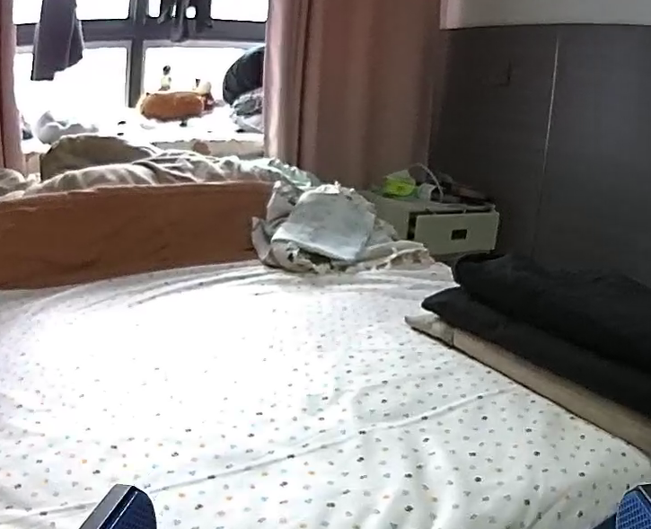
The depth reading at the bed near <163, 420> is 0.55 m.
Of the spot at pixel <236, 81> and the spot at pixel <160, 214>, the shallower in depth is the spot at pixel <160, 214>.
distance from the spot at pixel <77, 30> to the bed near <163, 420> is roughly 1.96 m
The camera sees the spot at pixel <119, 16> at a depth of 2.42 m.
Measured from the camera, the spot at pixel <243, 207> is 1.26 m away.
